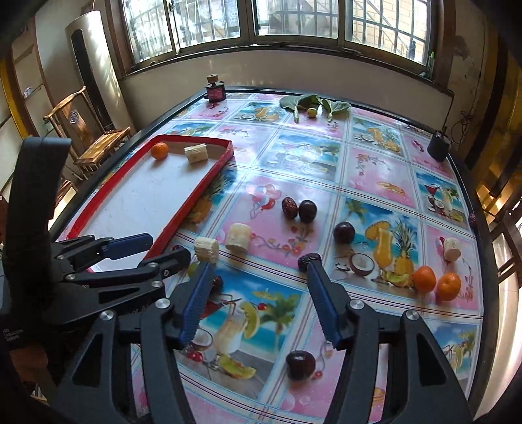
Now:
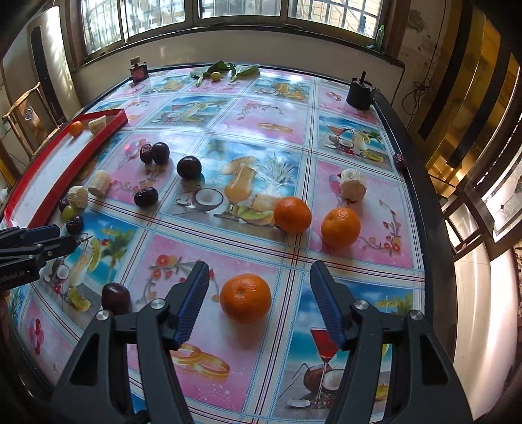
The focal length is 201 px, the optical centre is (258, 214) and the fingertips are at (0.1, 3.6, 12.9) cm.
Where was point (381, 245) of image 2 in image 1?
[463, 295]
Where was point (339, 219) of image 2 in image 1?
[452, 283]
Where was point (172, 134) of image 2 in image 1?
[303, 185]
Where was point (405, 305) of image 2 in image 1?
[472, 336]
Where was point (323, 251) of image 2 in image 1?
[436, 303]
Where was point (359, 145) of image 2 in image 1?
[447, 205]
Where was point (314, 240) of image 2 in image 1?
[431, 295]
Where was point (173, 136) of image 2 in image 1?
[305, 188]
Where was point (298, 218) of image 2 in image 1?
[430, 283]
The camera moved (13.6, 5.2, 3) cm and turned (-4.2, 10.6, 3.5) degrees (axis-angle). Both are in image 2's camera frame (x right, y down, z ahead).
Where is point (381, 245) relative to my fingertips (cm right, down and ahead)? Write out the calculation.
Same point in image 1: (463, 295)
Lens distortion: too large to triangulate
Estimated depth ≈ 17.7 cm
Right of the camera ≈ 12.6 cm
Down from the camera ≈ 3.2 cm
From the fingertips = (right, down, depth) − fingertips = (12.6, 3.2, 17.7) − (0.1, 3.6, 12.9) = (12.5, -0.4, 4.8) cm
Between the fingers? no
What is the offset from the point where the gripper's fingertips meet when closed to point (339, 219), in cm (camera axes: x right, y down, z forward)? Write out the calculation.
Same point in image 1: (452, 283)
Lens distortion: too large to triangulate
Estimated depth ≈ 15.7 cm
Right of the camera ≈ 6.6 cm
Down from the camera ≈ 0.4 cm
From the fingertips = (right, down, depth) − fingertips = (6.6, 0.4, 15.7) − (0.1, 3.6, 12.9) = (6.5, -3.2, 2.8) cm
Between the fingers? no
